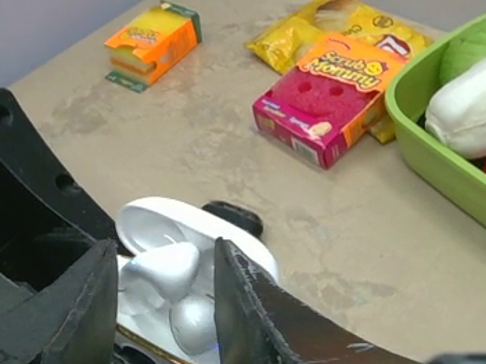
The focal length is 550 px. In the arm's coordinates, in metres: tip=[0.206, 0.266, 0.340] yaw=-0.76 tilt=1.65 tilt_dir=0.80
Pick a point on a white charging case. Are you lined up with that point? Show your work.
White charging case: pixel (147, 222)
Where the gripper would land if lowered straight down: (167, 262)
Offset right in the image ≈ -0.005 m
Offset up in the image ≈ 0.011 m
Image right, in the arm's axes = (cos(yaw), sin(yaw)) = (cos(-0.76), sin(-0.76)) = (0.725, -0.689)
Image up, in the arm's axes = (-sin(yaw), cos(yaw)) = (0.689, 0.725)
Move = offset right * image right + offset up * image up = -0.005 * (0.725, -0.689) + 0.011 * (0.689, 0.725) = (0.004, 0.011) m
Target = tip + move = (0.206, 0.266) + (0.004, 0.011) = (0.210, 0.277) m
Length of the move = sqrt(0.004^2 + 0.011^2) = 0.012 m
Lined up (within 0.02 m)? 0.012 < 0.02, so yes
